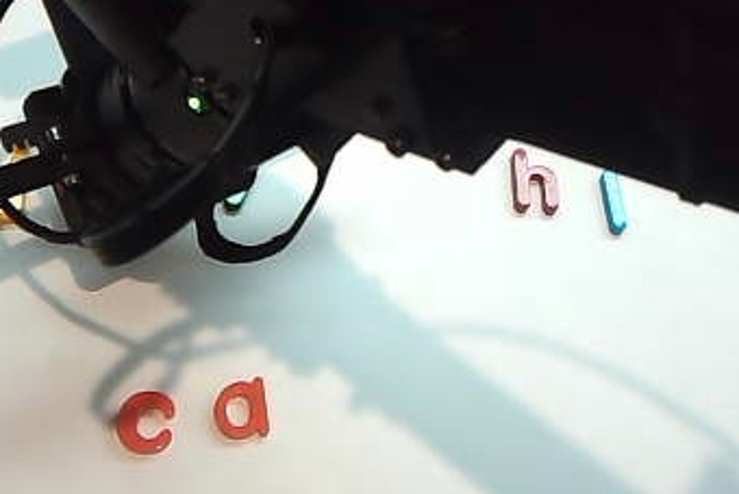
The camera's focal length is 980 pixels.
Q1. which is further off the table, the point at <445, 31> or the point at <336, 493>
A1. the point at <445, 31>

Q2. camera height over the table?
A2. around 39.9 cm

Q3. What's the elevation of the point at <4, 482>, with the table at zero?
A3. around 0.0 cm

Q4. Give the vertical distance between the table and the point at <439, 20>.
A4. around 26.3 cm

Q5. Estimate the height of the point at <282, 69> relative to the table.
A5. around 23.6 cm

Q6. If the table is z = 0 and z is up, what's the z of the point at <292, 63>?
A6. around 23.8 cm

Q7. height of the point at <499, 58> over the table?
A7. around 26.2 cm

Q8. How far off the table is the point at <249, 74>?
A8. around 22.9 cm

